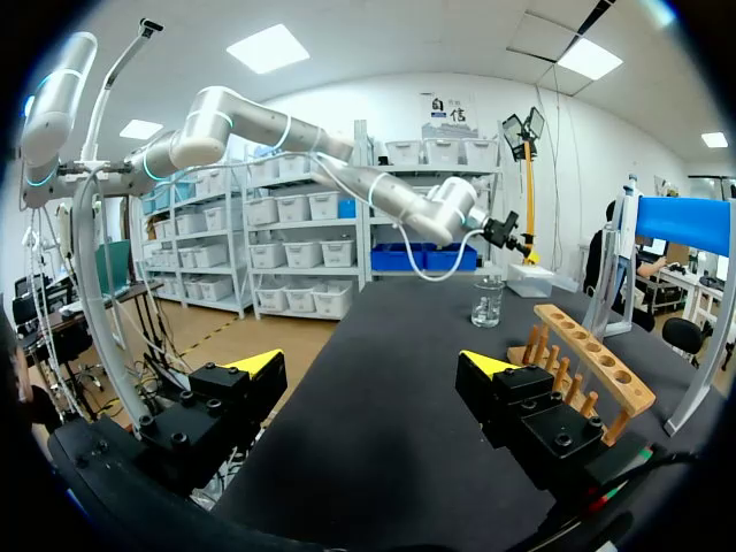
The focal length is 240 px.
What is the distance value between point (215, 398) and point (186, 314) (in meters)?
3.217

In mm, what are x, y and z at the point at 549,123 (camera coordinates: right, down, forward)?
(1972, -1620, 1806)

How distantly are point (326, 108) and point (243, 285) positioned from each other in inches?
85.32

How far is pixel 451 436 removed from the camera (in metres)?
0.193

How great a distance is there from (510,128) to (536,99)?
0.985 metres

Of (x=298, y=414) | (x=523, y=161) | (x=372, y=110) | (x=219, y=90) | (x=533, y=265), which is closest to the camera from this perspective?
(x=298, y=414)

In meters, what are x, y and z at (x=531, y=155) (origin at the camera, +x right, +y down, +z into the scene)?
(1.306, -0.925, 1.522)

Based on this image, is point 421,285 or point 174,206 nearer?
point 421,285

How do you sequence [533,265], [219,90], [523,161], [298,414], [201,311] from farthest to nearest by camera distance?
[201,311] > [523,161] > [533,265] > [219,90] > [298,414]

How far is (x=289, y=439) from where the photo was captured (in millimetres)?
193

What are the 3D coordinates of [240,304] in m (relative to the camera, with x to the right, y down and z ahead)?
(-1.413, 0.383, 2.313)

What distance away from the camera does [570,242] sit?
201.0 cm

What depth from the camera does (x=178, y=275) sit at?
7.961ft

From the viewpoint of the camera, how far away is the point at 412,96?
206.5 centimetres

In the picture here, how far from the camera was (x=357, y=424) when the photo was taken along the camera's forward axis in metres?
0.221

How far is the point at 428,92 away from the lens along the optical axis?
2025 mm

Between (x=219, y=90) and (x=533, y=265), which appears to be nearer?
(x=219, y=90)

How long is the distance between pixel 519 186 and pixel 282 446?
2644mm

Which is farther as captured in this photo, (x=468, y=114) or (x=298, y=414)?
(x=468, y=114)

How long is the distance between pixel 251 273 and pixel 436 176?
1996 mm

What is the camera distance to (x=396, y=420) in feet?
0.741

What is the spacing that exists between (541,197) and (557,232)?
1.380ft

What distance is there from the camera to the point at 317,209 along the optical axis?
6.604ft
